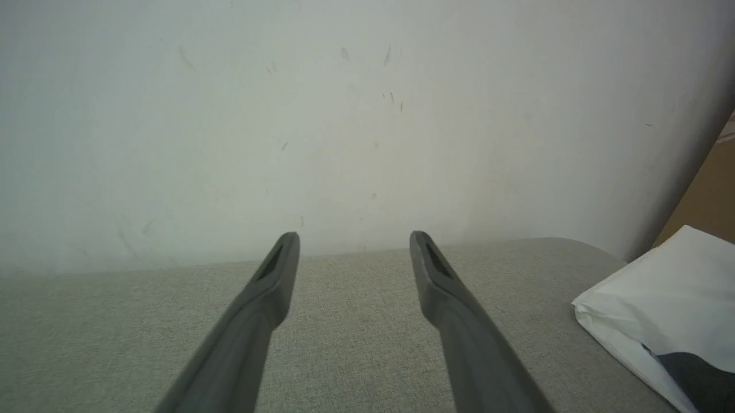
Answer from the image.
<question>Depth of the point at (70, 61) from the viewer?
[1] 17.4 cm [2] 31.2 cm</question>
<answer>[2]</answer>
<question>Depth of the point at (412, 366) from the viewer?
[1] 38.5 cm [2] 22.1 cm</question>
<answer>[2]</answer>
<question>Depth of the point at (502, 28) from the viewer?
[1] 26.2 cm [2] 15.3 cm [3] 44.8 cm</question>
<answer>[3]</answer>
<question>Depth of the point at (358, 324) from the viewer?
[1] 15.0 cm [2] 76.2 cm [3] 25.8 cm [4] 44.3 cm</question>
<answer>[3]</answer>
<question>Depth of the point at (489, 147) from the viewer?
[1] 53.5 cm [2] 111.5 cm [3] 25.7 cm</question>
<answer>[1]</answer>
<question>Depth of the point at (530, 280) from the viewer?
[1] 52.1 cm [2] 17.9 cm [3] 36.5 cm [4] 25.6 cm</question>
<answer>[3]</answer>
